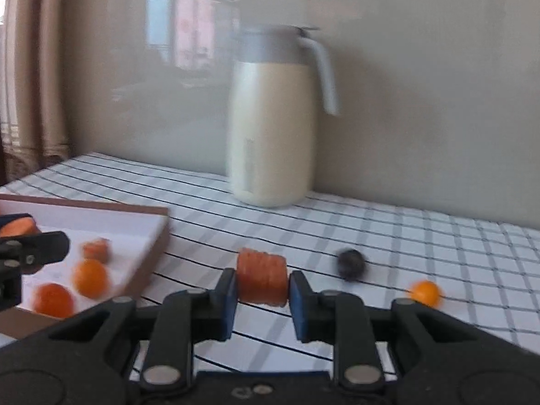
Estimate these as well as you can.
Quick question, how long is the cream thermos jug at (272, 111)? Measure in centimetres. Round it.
I'd guess 27 centimetres.

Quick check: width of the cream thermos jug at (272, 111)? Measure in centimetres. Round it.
Around 13 centimetres across.

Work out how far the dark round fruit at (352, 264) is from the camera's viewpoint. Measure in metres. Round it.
Its depth is about 0.35 metres.

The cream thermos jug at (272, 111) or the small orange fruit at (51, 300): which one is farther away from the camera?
The cream thermos jug is more distant.

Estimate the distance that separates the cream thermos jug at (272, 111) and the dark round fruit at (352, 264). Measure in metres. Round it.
I get 0.24 metres.

